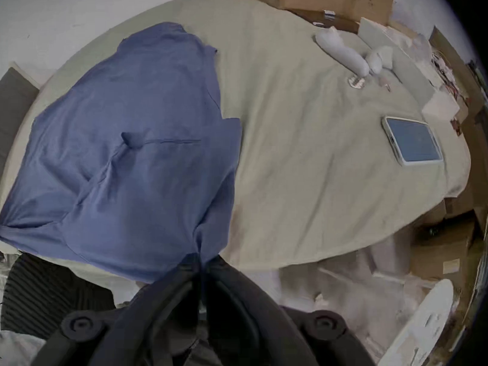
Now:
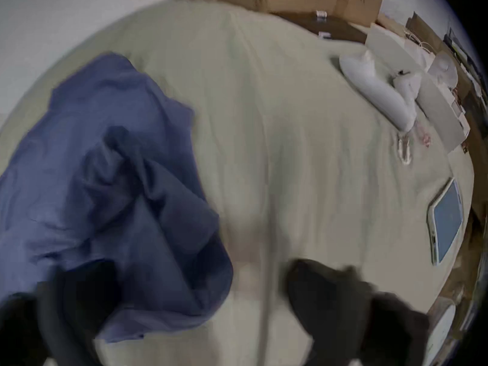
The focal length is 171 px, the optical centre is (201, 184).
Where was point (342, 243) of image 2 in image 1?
[287, 97]
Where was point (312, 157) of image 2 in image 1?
[274, 68]
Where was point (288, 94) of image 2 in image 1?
[270, 48]
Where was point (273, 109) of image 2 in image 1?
[259, 52]
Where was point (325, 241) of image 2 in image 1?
[275, 94]
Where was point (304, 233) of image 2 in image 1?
[263, 89]
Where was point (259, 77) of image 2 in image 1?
[257, 41]
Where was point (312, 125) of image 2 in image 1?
[278, 59]
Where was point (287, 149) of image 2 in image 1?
[261, 64]
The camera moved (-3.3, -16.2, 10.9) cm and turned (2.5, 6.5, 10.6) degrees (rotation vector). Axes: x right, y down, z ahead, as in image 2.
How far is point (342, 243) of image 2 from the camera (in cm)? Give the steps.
Same point in image 1: (287, 97)
Lens distortion: too large to triangulate
Depth by eye ≈ 9.0 cm
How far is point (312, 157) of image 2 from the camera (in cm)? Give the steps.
Same point in image 1: (274, 68)
Lens distortion: too large to triangulate
Depth by eye ≈ 11.4 cm
